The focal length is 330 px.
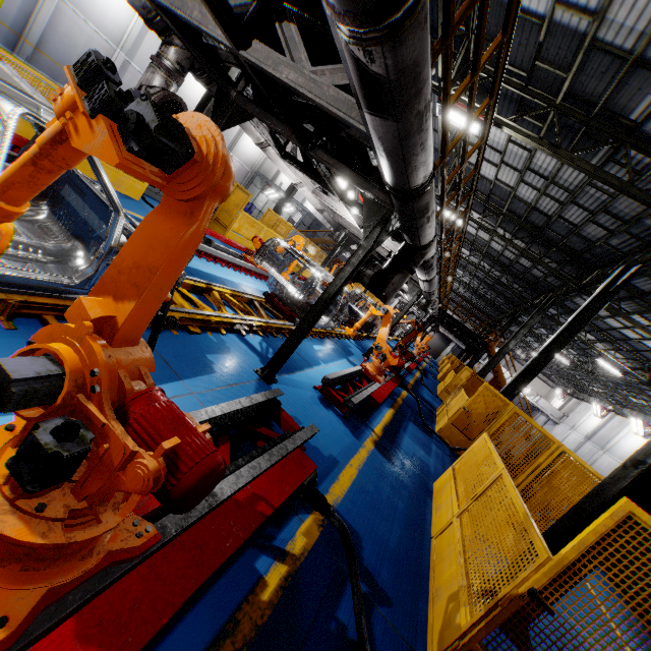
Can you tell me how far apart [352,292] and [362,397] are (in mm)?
8956

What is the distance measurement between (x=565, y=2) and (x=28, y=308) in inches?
419

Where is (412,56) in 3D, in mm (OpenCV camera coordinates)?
(491, -1519, 1838)

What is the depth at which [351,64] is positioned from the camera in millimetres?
1937

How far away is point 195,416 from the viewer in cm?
299

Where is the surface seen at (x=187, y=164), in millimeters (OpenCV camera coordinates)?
(-627, -733, 1480)

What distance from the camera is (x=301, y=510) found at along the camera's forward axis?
137 inches

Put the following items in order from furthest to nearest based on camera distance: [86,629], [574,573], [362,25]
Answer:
[574,573] → [362,25] → [86,629]

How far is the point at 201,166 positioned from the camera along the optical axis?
4.90ft

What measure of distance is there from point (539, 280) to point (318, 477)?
2133 centimetres

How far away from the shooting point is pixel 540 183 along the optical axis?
12.1 metres

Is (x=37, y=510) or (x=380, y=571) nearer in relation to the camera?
(x=37, y=510)

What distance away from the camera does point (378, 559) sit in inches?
144

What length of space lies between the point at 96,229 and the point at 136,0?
11.1 ft

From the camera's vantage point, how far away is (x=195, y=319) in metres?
5.40

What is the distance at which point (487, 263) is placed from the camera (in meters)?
24.6

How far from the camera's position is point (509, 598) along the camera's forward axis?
2715mm

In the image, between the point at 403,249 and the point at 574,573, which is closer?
the point at 574,573

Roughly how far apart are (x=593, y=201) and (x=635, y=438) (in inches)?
1176

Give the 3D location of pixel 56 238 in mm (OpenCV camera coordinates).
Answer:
(-3182, -1029, 3850)

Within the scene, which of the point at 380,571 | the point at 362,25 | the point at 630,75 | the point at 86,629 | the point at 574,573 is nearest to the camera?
the point at 86,629

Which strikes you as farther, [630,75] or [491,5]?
[491,5]

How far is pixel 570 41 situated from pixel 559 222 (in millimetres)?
7824
